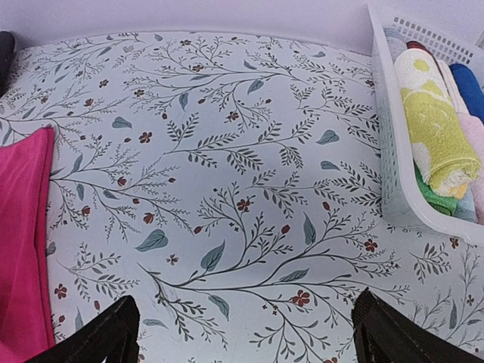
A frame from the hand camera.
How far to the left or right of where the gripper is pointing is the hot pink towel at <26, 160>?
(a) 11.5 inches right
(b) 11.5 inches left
b
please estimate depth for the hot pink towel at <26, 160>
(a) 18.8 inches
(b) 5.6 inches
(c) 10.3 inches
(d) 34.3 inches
c
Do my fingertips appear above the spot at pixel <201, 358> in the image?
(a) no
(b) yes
b
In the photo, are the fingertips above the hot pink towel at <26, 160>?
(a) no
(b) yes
a
